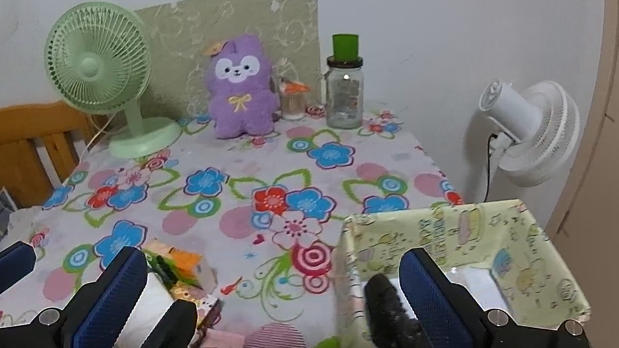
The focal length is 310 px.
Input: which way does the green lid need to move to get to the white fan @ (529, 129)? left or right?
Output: right
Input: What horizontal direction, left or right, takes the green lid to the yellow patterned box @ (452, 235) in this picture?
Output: right
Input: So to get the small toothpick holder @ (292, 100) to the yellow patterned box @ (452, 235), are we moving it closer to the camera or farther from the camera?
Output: closer
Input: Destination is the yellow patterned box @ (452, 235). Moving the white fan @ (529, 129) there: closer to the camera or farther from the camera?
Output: closer
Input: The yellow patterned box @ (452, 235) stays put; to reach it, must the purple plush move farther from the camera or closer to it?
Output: closer
